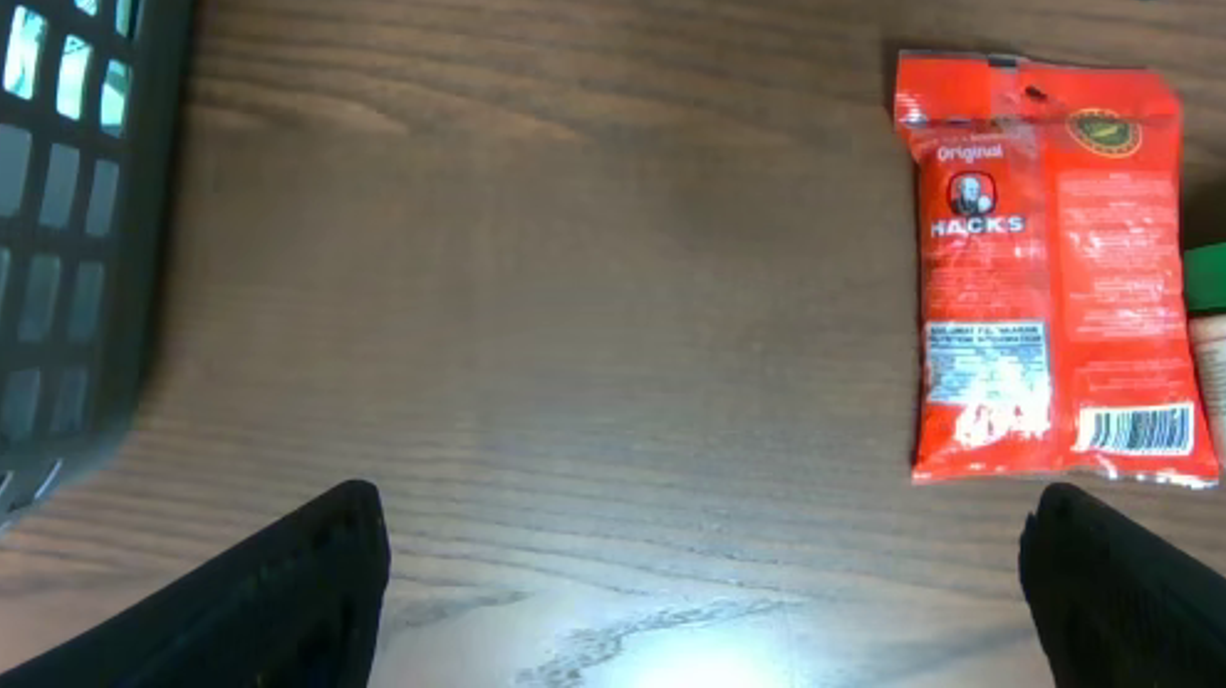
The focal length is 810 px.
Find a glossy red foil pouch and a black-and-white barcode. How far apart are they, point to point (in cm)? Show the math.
Glossy red foil pouch: pixel (1043, 142), depth ≈ 30.3 cm
Black-and-white barcode: pixel (1130, 429), depth ≈ 28.9 cm
Difference across the image ≈ 10.8 cm
Depth difference = 30.3 − 28.9 = 1.4 cm
Total distance = √(difference across the image² + depth difference²) = √(10.8² + 1.4²) = 10.9 cm
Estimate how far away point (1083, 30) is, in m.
0.339
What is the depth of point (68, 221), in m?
0.265
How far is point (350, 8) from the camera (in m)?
0.342
